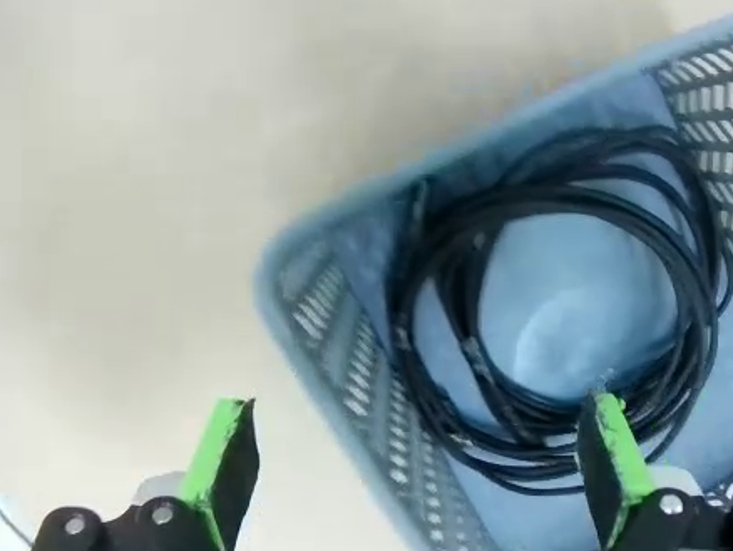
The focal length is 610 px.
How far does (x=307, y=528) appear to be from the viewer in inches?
14.38

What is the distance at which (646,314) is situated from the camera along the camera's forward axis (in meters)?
0.32

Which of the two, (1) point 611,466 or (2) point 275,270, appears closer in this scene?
(1) point 611,466

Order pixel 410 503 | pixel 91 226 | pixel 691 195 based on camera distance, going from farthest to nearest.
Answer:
1. pixel 91 226
2. pixel 691 195
3. pixel 410 503

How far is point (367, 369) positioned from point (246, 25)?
0.598 ft

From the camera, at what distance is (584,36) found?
0.29 metres

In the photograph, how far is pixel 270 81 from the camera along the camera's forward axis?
0.30 metres

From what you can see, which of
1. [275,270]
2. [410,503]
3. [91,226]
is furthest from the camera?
[91,226]

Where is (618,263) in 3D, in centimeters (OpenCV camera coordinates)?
(13.9, -0.6, 31.6)

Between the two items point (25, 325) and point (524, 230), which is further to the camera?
point (25, 325)

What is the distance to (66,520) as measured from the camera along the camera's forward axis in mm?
91

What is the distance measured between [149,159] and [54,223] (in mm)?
72

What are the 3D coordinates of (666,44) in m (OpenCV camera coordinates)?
(0.099, -0.076, 0.173)

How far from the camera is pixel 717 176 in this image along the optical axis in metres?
0.28

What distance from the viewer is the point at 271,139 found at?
0.31 m

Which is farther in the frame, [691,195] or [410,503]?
[691,195]

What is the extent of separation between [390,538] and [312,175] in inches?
9.16

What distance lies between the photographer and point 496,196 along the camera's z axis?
0.28 metres

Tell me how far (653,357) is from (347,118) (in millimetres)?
224

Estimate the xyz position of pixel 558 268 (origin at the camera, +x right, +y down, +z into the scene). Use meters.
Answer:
(0.104, -0.003, 0.318)

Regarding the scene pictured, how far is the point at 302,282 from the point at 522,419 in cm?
17.0

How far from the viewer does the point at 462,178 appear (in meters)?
0.31

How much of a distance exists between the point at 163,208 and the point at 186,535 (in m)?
0.25
